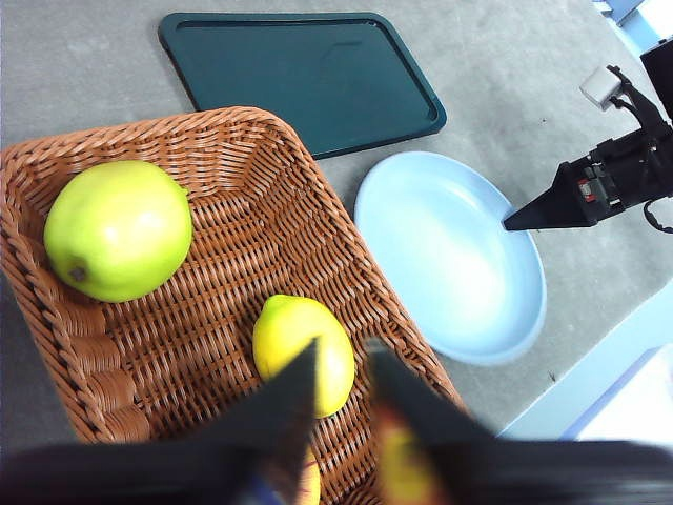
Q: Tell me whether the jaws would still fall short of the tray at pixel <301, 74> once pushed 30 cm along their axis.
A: yep
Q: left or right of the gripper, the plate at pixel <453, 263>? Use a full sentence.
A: Relative to my fingers, the plate at pixel <453, 263> is on my right.
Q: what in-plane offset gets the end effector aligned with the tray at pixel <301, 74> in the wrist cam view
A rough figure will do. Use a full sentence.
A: Lining the jaws up with the tray at pixel <301, 74> requires a translation of 4 cm to the left and 7 cm up.
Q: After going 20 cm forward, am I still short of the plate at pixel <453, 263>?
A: yep
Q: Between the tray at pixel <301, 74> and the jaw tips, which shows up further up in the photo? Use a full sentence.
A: The tray at pixel <301, 74> is further up in the photo.
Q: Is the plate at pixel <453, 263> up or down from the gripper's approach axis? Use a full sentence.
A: For pointing at the plate at pixel <453, 263>, the required vertical shift in the tool frame is down.
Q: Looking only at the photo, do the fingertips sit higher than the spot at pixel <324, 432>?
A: Yep.
